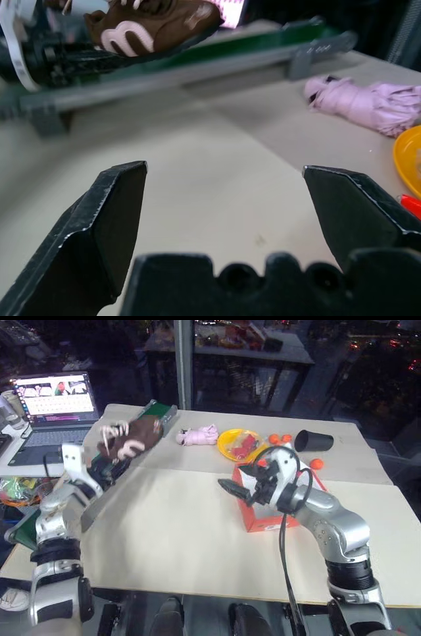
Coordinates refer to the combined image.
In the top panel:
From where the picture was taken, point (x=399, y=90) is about 365 mm away.
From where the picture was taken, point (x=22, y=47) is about 267 mm away.
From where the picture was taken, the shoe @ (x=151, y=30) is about 262 mm away.
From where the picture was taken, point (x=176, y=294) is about 45 mm away.
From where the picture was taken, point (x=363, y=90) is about 392 mm away.
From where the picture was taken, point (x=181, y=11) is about 253 mm away.
